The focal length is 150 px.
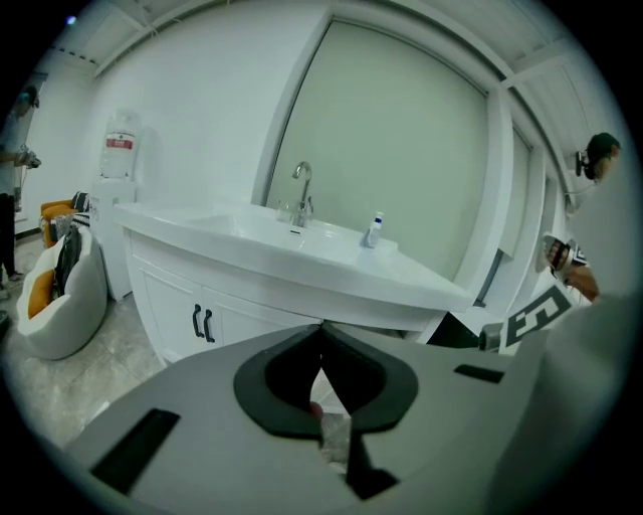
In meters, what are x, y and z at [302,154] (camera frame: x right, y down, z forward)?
(-0.104, -0.561, 0.757)

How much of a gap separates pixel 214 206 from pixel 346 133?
816 mm

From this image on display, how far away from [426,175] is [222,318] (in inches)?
49.73

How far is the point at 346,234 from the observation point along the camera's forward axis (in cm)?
70.6

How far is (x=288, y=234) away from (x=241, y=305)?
1.160 ft

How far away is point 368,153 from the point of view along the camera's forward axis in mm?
772

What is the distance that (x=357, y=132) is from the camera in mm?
734

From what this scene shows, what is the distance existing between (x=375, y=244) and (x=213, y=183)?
2.808 ft

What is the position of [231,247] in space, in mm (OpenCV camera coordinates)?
(-149, -11, 229)

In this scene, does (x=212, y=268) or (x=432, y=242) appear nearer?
(x=212, y=268)

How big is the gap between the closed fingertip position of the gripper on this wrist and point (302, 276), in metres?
0.143

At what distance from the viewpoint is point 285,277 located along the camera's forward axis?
0.808 feet

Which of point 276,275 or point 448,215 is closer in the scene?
point 276,275

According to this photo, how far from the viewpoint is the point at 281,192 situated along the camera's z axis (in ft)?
2.643

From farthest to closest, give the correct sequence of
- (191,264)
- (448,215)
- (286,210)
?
(448,215), (286,210), (191,264)

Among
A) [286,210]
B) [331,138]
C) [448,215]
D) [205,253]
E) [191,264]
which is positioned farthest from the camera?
[448,215]

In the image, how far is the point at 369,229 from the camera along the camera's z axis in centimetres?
65.4

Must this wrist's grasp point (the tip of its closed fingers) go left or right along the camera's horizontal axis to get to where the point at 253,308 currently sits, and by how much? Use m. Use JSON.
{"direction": "left", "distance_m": 0.158}

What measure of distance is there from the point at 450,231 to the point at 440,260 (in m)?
0.230

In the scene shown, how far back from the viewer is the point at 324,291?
29.5 cm

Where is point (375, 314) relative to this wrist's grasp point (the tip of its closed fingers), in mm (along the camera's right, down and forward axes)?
(111, 80, 204)

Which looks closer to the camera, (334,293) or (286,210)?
(334,293)

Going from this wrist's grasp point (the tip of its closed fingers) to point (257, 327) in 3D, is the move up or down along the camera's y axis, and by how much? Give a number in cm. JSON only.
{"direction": "down", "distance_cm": 12.1}

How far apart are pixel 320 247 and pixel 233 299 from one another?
1.235 ft

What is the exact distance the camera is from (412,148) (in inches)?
30.24

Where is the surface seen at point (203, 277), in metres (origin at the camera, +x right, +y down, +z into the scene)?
(-0.262, 0.050, 0.285)

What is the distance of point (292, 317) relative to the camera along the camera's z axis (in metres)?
0.315
